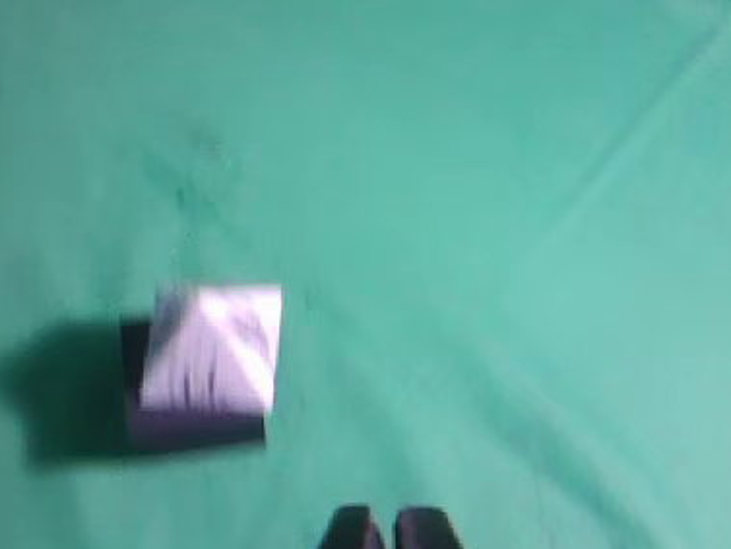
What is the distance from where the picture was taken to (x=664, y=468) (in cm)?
49.0

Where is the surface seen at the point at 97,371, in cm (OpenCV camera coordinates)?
(-13.8, 5.0, 49.6)

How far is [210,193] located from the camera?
0.547m

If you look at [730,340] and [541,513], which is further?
[730,340]

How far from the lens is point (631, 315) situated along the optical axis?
1.725 ft

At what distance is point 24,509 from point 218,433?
0.101 metres

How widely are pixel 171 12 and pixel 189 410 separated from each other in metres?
0.284

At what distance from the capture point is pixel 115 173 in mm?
548

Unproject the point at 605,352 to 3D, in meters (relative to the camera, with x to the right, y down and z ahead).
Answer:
(0.132, 0.042, 0.517)

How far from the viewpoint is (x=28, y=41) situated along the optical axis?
1.919 ft

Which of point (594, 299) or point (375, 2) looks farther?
point (375, 2)

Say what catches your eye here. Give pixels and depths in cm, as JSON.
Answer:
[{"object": "cube", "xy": [194, 425], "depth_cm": 44.3}, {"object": "pyramid", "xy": [214, 352], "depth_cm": 41.8}]

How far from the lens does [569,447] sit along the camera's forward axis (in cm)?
49.3

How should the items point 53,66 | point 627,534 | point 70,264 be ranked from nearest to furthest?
point 627,534 → point 70,264 → point 53,66

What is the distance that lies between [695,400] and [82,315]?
0.330 m

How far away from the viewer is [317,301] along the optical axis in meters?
0.522

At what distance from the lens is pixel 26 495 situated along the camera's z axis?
0.467m
